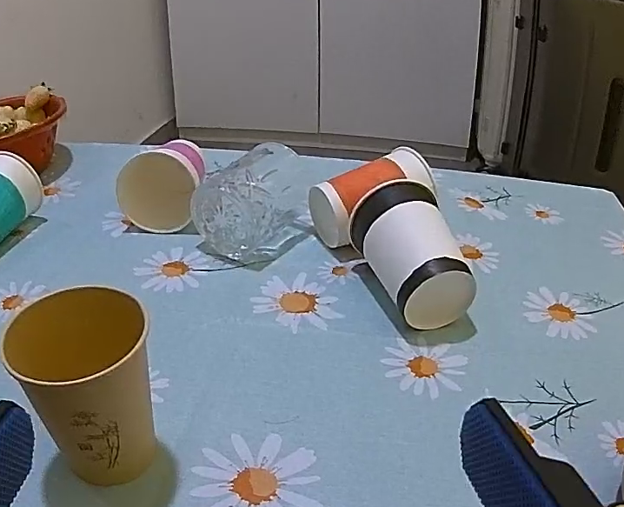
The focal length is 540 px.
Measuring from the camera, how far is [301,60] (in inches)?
65.16

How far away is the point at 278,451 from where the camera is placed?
0.274m

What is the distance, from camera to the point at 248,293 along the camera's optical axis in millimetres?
395

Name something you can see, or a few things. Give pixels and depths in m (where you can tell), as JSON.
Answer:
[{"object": "orange cup", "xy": [358, 195], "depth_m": 0.422}, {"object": "black-banded white cup", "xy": [414, 249], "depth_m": 0.352}, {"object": "tan paper cup", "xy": [89, 382], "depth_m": 0.197}, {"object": "clear glass", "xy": [245, 208]}, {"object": "pink-rimmed cup", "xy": [158, 195], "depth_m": 0.452}]

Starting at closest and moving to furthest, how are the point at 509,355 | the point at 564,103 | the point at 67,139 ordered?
the point at 509,355
the point at 564,103
the point at 67,139

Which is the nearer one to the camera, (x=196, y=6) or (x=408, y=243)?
(x=408, y=243)

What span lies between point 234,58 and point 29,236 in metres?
1.375

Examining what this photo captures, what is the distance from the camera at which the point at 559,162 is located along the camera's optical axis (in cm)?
117.0

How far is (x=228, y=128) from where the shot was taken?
181.7cm

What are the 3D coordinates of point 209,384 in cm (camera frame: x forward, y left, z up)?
(31.4, 6.2, -8.0)

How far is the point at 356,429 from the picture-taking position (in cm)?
29.0

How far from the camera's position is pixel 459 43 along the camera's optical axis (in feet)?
5.053

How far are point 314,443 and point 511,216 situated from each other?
13.25 inches

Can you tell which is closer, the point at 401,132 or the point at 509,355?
the point at 509,355

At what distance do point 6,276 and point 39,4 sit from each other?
932 mm

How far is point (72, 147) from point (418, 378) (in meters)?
0.548

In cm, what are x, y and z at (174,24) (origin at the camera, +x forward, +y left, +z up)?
(163.8, 44.5, 77.4)

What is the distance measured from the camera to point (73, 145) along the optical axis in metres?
0.655
